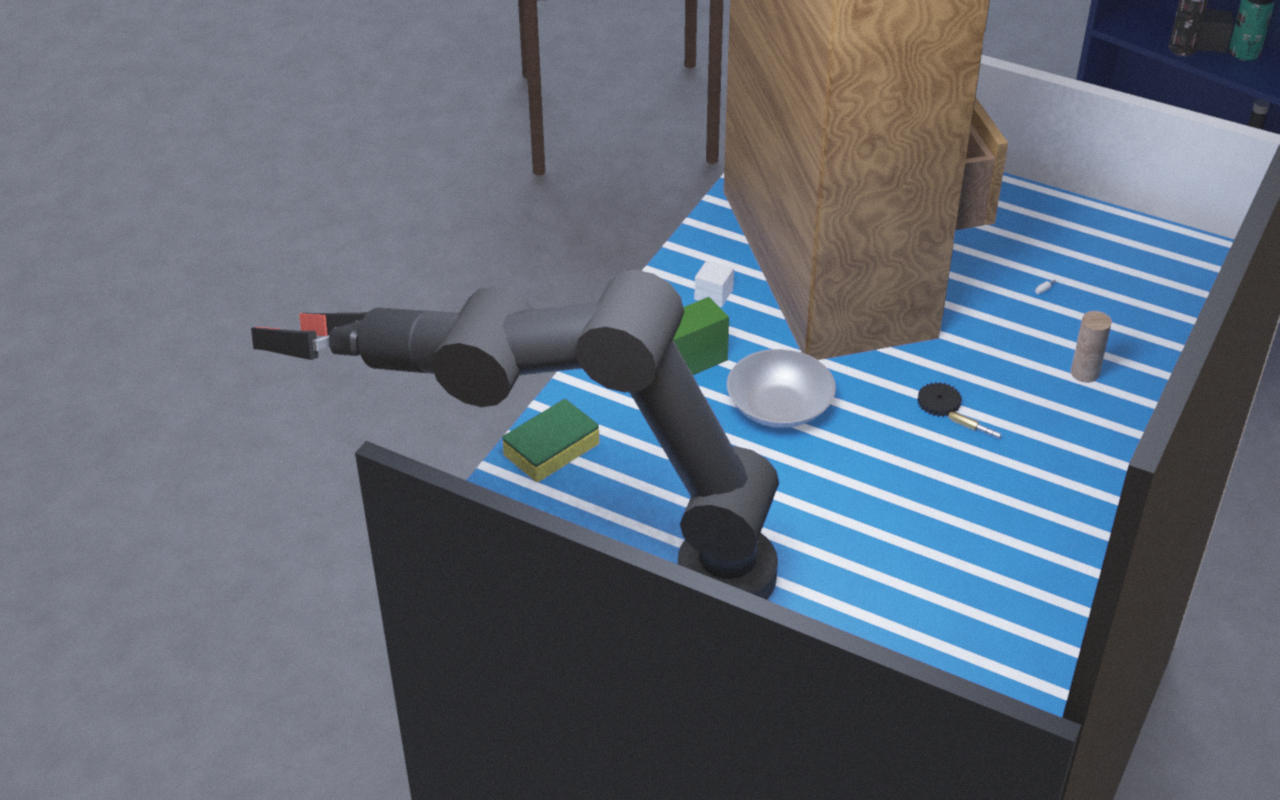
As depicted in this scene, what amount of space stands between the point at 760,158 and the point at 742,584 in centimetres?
60.0

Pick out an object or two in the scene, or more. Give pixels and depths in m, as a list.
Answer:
- gear (939, 399): 2.110 m
- cube (714, 282): 2.225 m

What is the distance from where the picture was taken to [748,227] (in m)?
2.325

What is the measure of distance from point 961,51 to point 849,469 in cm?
48.3

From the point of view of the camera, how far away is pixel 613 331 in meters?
1.668

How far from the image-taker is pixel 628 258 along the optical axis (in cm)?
365.9

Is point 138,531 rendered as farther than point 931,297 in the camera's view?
Yes

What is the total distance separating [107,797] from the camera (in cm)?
271.9

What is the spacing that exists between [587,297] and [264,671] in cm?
106.3

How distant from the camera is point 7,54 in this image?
4.227 meters

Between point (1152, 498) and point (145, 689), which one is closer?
point (1152, 498)

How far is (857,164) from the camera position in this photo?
1.981 metres

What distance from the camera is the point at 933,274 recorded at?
2125 mm

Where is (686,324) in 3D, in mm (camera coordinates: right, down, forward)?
(55, -90, 2116)

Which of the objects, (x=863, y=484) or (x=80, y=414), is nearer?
(x=863, y=484)

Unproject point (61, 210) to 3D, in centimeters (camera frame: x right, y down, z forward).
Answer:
(-122.9, -40.3, 378.5)

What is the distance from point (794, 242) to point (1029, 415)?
345 millimetres

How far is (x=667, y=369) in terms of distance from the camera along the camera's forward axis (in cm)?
171.9
